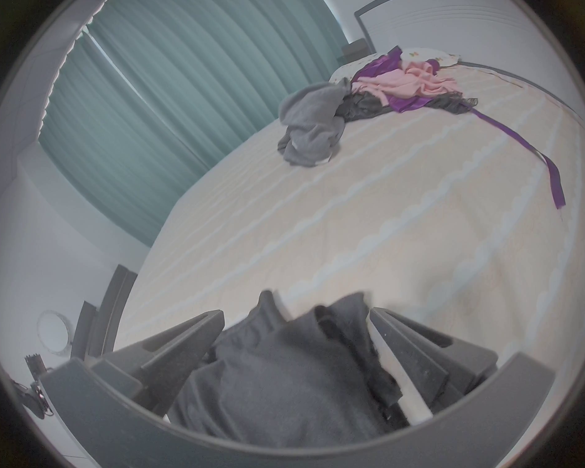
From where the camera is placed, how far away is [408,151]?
0.185 meters

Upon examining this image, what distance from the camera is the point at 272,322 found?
0.137m

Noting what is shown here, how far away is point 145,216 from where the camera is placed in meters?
1.611

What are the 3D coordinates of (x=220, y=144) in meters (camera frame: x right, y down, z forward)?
(-0.664, -0.821, 1.285)

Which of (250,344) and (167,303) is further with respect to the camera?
(167,303)

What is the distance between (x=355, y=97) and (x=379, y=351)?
492 mm

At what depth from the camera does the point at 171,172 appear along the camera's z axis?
1354mm

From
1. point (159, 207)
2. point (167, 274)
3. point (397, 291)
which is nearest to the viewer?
point (397, 291)

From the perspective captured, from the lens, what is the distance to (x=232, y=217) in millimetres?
343

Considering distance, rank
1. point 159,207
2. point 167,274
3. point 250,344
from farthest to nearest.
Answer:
point 159,207 > point 167,274 > point 250,344

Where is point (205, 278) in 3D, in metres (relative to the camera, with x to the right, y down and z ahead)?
(-0.161, 0.082, 0.268)

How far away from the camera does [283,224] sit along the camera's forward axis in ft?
0.771

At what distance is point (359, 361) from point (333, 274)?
80mm

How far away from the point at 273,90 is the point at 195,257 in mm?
1436

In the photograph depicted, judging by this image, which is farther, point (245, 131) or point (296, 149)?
point (245, 131)

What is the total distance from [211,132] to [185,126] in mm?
251

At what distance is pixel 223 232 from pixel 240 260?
115 mm

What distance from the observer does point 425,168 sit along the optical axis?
0.155m

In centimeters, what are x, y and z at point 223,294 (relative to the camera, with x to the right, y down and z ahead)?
(-10.2, 8.9, 21.7)

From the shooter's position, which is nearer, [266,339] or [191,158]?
[266,339]

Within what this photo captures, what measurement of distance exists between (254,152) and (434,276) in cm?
68.8

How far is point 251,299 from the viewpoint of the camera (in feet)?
0.612

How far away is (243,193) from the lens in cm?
39.1
